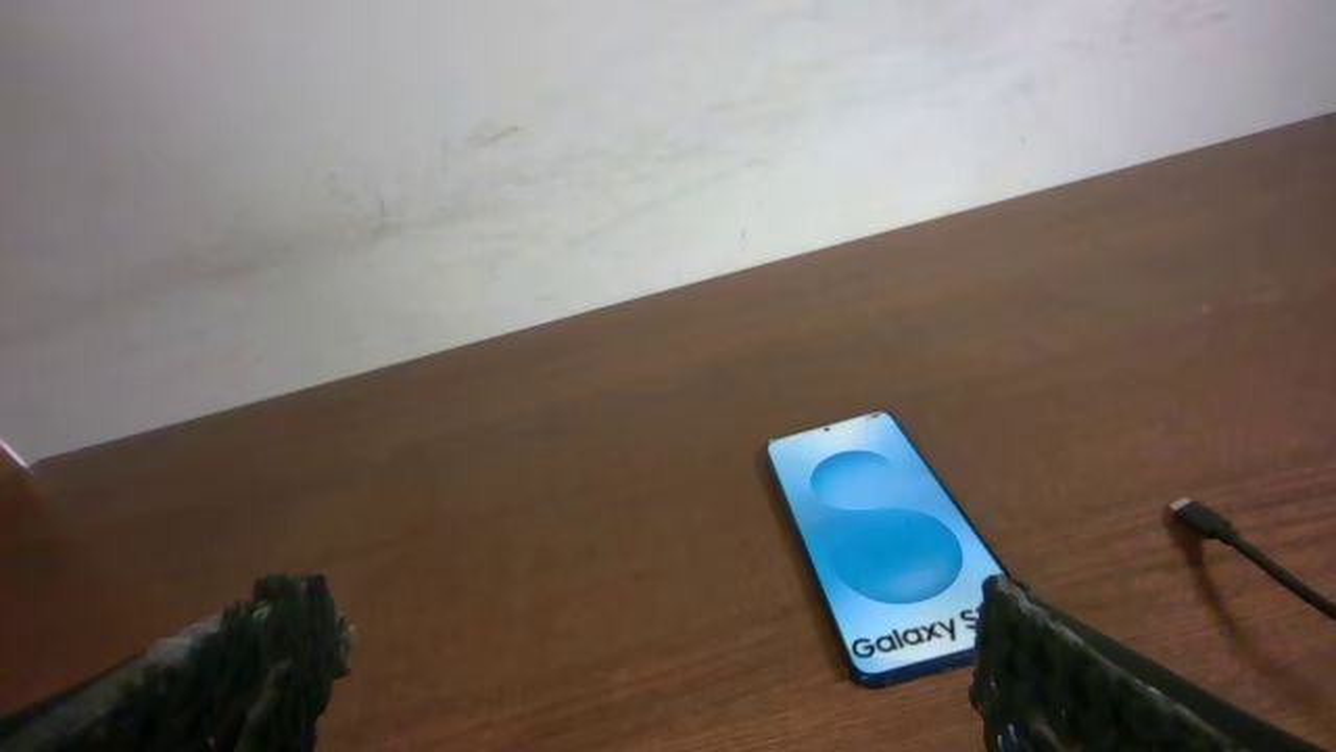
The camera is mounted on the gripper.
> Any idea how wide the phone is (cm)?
7.5 cm
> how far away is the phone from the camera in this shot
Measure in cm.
29.9 cm
